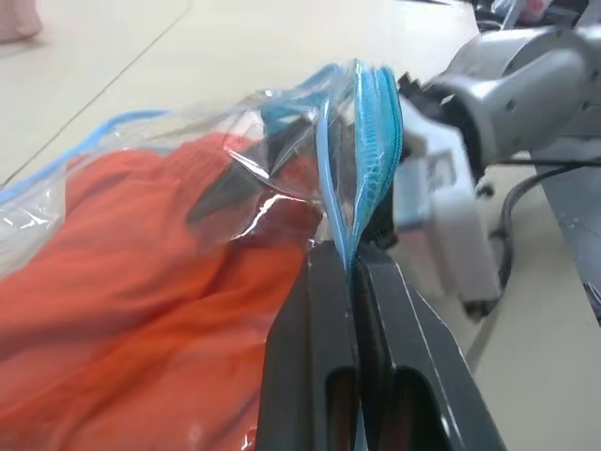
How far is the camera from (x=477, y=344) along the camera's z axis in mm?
219

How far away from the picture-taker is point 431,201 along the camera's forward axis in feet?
0.374

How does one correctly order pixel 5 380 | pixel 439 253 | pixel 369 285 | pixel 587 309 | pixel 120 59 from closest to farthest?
pixel 369 285
pixel 439 253
pixel 5 380
pixel 587 309
pixel 120 59

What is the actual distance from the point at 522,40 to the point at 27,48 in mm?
499

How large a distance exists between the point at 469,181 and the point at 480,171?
0.098m

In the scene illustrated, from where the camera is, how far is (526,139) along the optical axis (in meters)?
0.198

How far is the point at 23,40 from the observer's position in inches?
16.93

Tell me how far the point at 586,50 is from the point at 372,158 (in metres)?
0.179

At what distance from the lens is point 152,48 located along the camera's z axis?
0.443 metres

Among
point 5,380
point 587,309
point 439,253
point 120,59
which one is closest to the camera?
point 439,253

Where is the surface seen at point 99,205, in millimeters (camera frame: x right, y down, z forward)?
(-115, -12, 210)

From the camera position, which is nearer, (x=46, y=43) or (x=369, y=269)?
(x=369, y=269)

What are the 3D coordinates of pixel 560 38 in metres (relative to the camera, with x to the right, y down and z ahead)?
(0.137, -0.099, 0.192)

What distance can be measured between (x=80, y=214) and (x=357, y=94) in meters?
0.180

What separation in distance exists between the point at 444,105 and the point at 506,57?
42 mm

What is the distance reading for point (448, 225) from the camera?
11.1 cm

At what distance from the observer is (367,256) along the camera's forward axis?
0.081m

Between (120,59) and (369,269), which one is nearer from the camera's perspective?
(369,269)

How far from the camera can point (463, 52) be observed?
0.220 metres

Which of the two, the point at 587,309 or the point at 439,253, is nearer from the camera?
the point at 439,253

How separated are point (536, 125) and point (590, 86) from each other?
38 millimetres

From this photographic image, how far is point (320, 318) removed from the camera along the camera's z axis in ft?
0.207

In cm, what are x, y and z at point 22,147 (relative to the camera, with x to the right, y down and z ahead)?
(-23.2, -6.6, 30.5)
